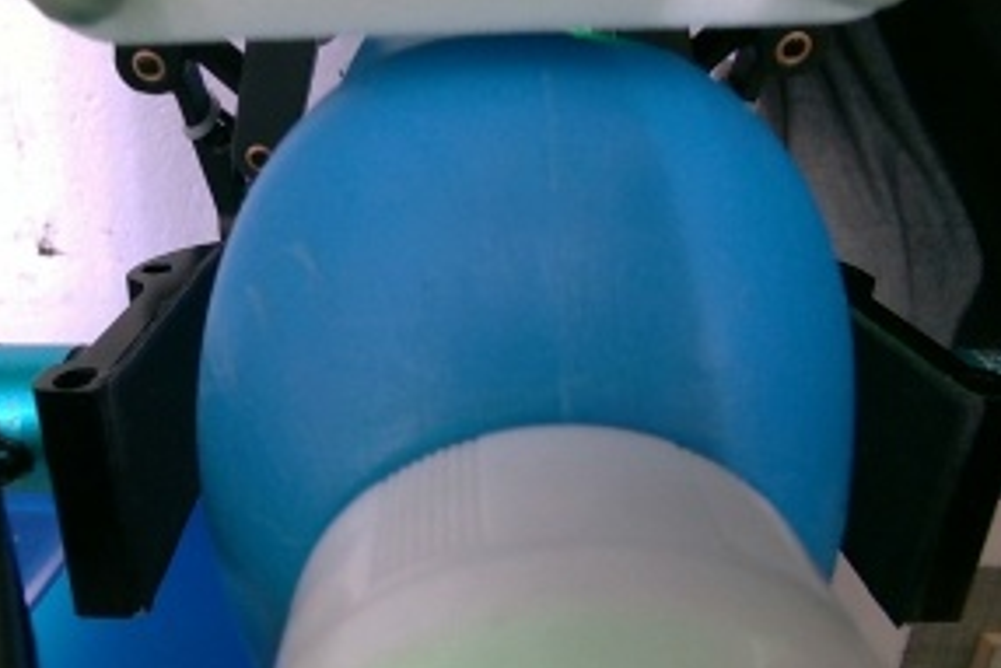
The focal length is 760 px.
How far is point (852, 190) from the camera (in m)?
0.350
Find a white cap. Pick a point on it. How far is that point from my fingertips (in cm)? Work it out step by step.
Where the fingertips would meet: at (489, 319), depth ≈ 11.2 cm
White cap: at (561, 564), depth ≈ 4.7 cm
Ahead = object depth − fingertip depth = 4.7 − 11.2 = -6.5 cm
Right of the fingertips ≈ -0.2 cm
Down from the fingertips ≈ 1.1 cm
Total distance = √(ahead² + right² + down²) = √((-6.5)² + (-0.2)² + 1.1²) = 6.6 cm
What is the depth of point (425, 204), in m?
0.067
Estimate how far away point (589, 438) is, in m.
0.060
